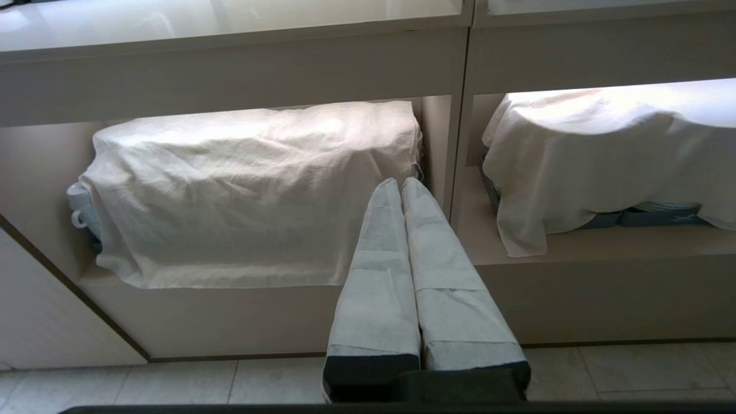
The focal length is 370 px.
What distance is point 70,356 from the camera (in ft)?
3.396

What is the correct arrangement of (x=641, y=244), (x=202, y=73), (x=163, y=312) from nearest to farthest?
(x=202, y=73)
(x=641, y=244)
(x=163, y=312)

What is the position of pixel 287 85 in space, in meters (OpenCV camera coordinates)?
(-0.111, -0.172, 0.507)

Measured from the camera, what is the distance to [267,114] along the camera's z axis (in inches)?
33.91

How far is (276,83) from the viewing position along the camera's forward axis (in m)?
0.504

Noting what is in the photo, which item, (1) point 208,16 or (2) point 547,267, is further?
(2) point 547,267

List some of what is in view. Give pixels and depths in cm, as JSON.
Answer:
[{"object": "cloth-covered shelf", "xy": [253, 189], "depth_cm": 77.7}]

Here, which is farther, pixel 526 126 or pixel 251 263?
pixel 251 263

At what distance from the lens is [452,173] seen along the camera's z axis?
24.47 inches

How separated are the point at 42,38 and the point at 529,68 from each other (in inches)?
25.66

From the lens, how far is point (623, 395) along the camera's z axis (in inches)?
37.59

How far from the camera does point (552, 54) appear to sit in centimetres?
48.0

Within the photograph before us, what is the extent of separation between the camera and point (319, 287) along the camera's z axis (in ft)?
2.746

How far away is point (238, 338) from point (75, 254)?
431 millimetres

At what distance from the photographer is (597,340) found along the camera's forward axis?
3.370ft

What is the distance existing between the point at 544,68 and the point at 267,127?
1.871 ft

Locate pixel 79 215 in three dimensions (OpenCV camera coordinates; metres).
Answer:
(-0.623, 0.007, 0.793)

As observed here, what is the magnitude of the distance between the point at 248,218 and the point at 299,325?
1.082ft
